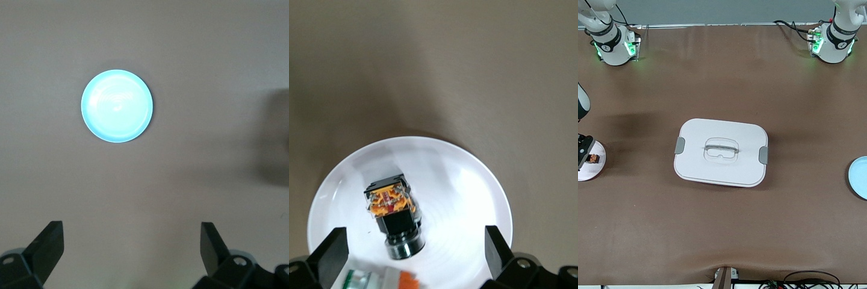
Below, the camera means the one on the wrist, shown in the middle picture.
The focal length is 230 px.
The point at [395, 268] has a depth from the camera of 23.0 cm.
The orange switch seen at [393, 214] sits 19.5 cm from the camera.
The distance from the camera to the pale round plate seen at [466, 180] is 21.7 cm.
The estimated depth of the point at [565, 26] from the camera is 20.5 cm.
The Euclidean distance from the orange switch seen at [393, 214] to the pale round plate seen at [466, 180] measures 7.2 cm.
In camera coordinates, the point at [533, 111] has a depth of 21.6 cm.
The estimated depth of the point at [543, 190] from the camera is 22.9 cm.
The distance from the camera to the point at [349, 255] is 22.5 cm.
